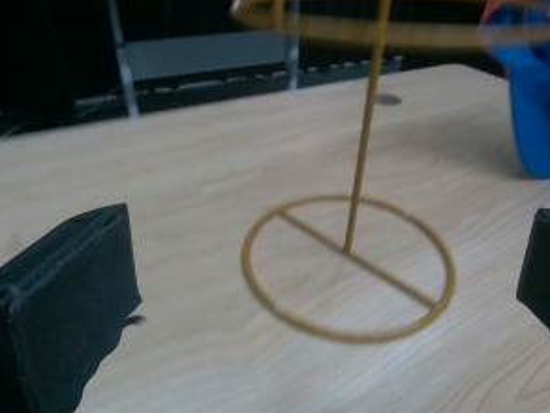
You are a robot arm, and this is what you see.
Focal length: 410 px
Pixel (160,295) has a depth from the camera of 27.7 cm.
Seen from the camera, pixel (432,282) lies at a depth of 28.9 cm.
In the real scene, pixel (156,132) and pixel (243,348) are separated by 31.7 cm, point to point.
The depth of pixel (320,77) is 244.2 cm.
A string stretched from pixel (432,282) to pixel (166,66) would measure 165.1 cm.
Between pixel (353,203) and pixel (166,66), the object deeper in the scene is pixel (166,66).
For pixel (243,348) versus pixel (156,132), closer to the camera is pixel (243,348).
